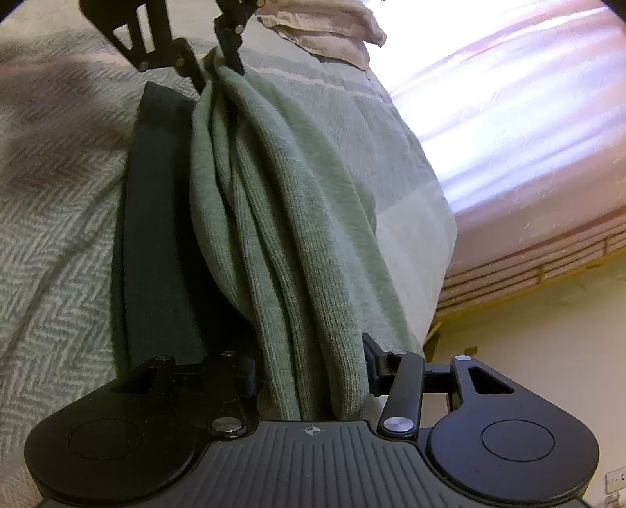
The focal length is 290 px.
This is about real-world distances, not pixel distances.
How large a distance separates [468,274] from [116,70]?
1654 mm

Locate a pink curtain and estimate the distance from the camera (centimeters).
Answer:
[528, 117], 91.2 centimeters

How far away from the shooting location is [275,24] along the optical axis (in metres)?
0.498

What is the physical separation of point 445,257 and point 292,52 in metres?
0.653

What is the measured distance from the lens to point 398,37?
111.6 centimetres

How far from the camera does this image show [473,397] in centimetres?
6.3

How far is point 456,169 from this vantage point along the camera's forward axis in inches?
51.33

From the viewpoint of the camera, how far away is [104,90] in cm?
18.8

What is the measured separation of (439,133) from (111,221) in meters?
1.532

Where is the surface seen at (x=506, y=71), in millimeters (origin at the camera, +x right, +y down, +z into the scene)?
(931, -954, 888)

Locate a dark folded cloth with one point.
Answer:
[157,235]

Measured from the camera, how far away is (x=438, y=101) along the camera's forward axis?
119.8cm

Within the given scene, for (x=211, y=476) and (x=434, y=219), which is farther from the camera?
(x=434, y=219)

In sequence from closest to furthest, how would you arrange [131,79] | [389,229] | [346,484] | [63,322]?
[346,484]
[63,322]
[131,79]
[389,229]

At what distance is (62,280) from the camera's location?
13.5 centimetres

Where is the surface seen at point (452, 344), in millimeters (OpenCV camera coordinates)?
(875, 442, 1596)

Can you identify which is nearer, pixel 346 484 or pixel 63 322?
pixel 346 484

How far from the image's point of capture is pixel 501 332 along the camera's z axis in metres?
1.376

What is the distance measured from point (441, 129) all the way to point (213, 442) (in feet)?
5.236
